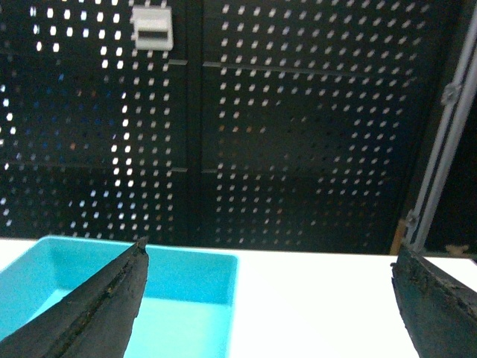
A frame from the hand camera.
**Question:** How far do the fingertips need to slide left or right to match up with the blue box located at (186, 319)?
**Answer:** left: 97 mm

**Question:** How far must the end effector move forward until its tips are level with the blue box located at (186, 319)?
**Answer:** 203 mm

**Question:** In the eye-in-hand camera, how far vertically is the blue box located at (186, 319) from the gripper's approach line?
**Answer:** down: 323 mm

